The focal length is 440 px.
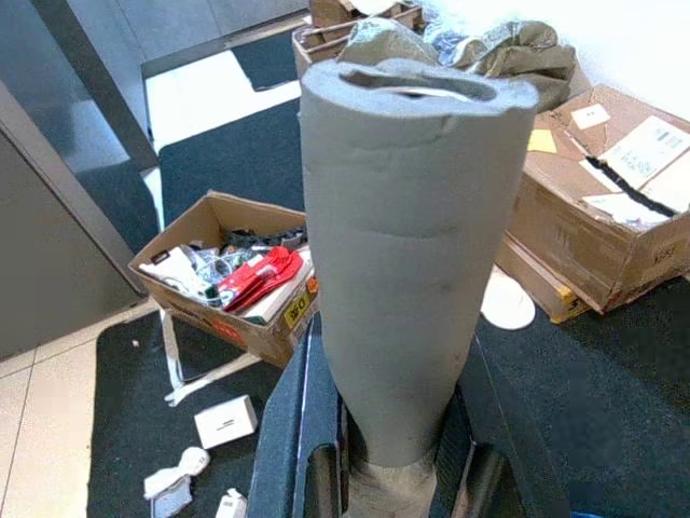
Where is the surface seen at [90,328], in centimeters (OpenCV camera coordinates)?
(-70.4, 20.4, 120.1)

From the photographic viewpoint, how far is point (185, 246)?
1.14 meters

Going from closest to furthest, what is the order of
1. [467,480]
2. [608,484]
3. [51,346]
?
[467,480]
[608,484]
[51,346]

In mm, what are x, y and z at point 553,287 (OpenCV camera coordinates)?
(417, 66, 868)

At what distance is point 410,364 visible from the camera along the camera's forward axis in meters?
0.06

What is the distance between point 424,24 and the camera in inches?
46.15

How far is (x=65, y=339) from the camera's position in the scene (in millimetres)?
1193

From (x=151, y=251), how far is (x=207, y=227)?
18.2cm

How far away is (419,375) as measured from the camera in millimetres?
63

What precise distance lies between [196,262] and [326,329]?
3.653 ft

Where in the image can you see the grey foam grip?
[405, 259]

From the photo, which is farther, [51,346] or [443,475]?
[51,346]

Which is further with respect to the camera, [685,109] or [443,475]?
[685,109]

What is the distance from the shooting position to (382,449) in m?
0.07

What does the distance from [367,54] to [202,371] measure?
2.683 feet

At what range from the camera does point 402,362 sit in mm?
61

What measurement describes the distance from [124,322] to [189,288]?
28.1 centimetres

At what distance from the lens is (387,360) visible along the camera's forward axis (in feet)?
0.20
